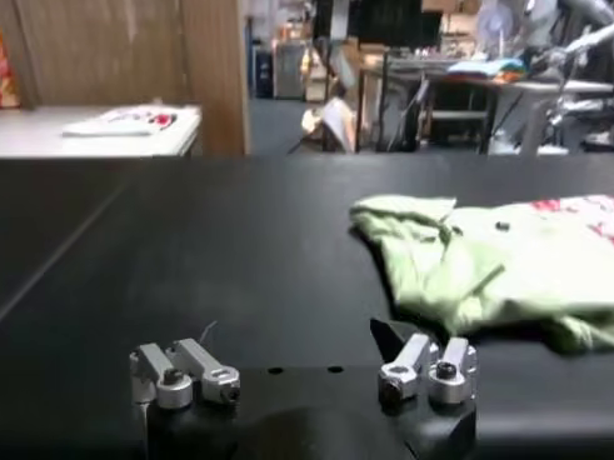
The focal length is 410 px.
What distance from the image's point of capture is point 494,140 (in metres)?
3.061

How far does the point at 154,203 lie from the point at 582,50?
2787 mm

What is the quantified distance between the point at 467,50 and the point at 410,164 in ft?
12.667

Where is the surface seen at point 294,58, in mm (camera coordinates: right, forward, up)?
(-187, 5921, 2454)

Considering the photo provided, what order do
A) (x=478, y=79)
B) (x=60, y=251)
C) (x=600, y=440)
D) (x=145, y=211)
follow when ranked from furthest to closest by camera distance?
1. (x=478, y=79)
2. (x=145, y=211)
3. (x=60, y=251)
4. (x=600, y=440)

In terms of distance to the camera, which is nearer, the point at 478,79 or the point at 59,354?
the point at 59,354

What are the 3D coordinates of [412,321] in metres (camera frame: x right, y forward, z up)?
(0.082, 0.328, -0.072)

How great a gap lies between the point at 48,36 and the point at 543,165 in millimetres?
1416

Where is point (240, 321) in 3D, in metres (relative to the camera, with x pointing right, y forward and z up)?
(-0.052, 0.318, -0.072)

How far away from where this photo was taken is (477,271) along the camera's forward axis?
340 mm

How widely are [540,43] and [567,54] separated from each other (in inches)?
11.28

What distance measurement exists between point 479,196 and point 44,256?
0.539 meters

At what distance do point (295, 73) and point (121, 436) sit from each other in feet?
20.646

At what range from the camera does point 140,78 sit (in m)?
1.391

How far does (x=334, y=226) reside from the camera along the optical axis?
18.99 inches

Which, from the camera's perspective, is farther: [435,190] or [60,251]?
[435,190]

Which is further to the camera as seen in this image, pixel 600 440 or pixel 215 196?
pixel 215 196

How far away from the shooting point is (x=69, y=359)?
0.270 metres

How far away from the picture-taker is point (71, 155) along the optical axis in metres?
0.722

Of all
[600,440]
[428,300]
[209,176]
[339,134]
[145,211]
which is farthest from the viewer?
[339,134]

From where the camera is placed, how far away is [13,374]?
0.256 metres

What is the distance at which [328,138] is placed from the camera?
138.94 inches

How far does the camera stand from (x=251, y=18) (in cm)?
708.2
